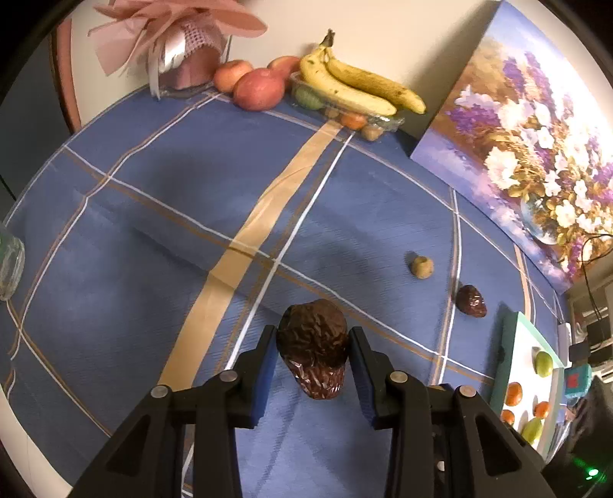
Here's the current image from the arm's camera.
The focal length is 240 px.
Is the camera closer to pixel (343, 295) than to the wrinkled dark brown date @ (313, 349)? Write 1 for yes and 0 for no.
0
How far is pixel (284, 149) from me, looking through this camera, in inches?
10.3 in or so.
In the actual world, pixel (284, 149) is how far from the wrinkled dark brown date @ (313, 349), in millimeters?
About 247 mm.
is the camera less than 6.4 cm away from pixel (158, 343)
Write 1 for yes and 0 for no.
0
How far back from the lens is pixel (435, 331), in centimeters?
I'd estimate 21.7 cm.
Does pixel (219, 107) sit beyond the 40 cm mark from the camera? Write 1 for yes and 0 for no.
0
